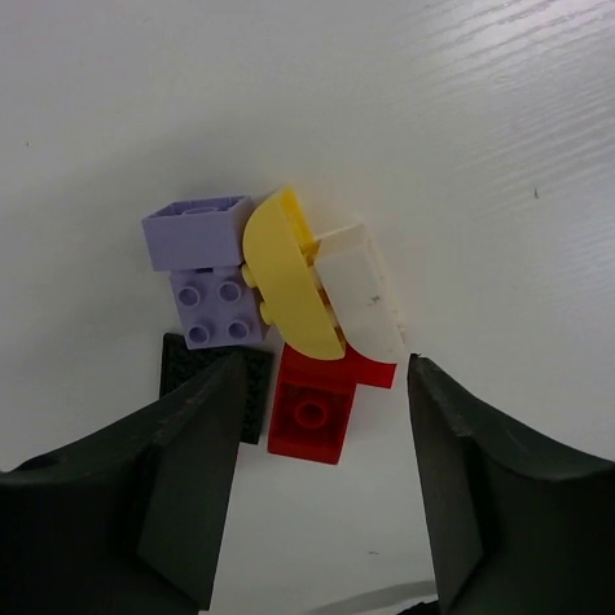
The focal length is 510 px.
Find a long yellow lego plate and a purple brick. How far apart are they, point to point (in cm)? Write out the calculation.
Long yellow lego plate: pixel (279, 242), depth ≈ 17.2 cm
Purple brick: pixel (192, 233), depth ≈ 17.3 cm
Gap across the image ≈ 3.0 cm
Depth gap = 17.3 − 17.2 = 0.1 cm
Distance = √(gap across the image² + depth gap²) = √(3.0² + 0.1²) = 3.0 cm
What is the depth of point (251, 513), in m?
0.26
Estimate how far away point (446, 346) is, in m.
0.22
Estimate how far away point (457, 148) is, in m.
0.19
